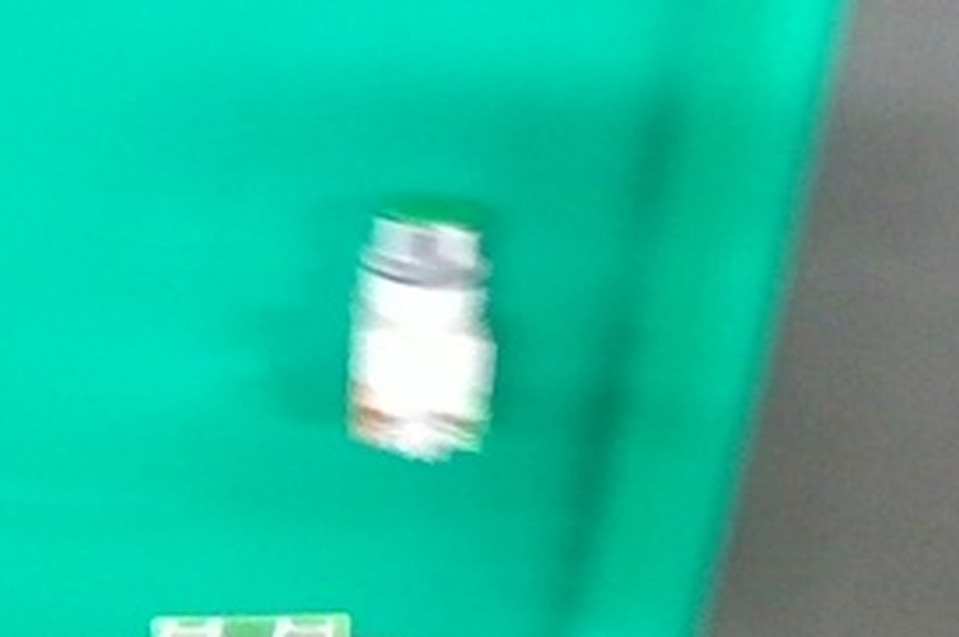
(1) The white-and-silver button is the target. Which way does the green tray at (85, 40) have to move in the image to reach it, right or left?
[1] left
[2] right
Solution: 2
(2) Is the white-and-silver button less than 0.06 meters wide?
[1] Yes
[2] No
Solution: 1
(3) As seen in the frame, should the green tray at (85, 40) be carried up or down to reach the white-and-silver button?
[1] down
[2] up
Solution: 1
